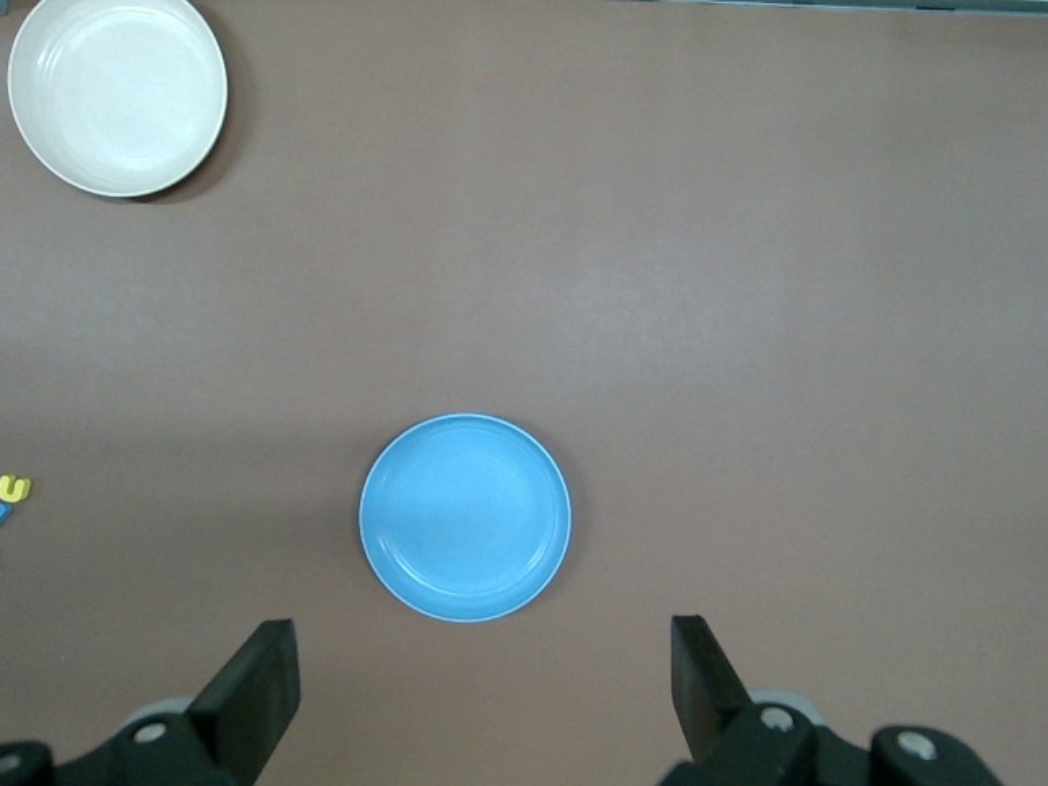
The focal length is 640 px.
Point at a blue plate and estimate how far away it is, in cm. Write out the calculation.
Position in the image: (464, 500)
Opposite edges: (361, 518), (570, 518)
Size in pixels = 570 - 361 = 209 px
True size ≈ 19.7 cm
Distance from the camera = focal length * true size / size in pixels = 640 * 19.7 / 209 = 60.3 cm
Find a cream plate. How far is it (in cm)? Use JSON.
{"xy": [118, 89], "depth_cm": 59.0}
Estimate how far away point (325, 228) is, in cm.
60.4
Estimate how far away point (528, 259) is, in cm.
60.5
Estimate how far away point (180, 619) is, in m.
0.620
